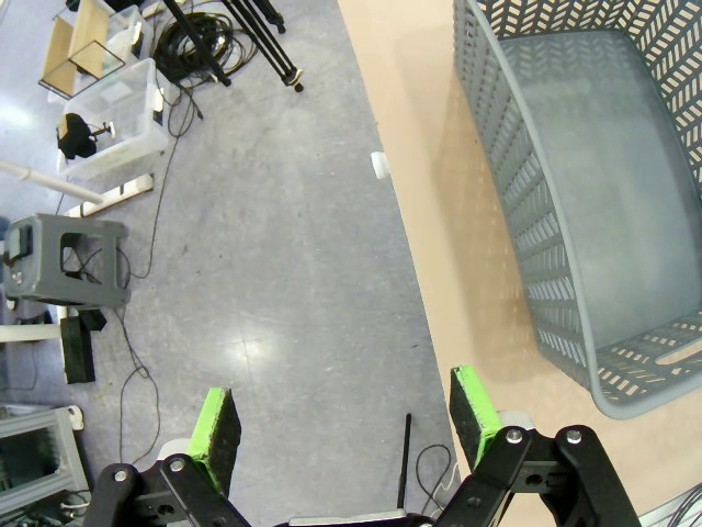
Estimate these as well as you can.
> How far does the spot at (61, 318) sit from the spot at (40, 103) in feet?
~4.7 feet
> Which sits further from the lens, the spot at (668, 275) or the spot at (61, 318)?
The spot at (61, 318)
> camera to the spot at (291, 116) distance pls
Answer in feet.
~4.2 feet
> is the camera less than 2.7 feet away from the spot at (154, 359)
No
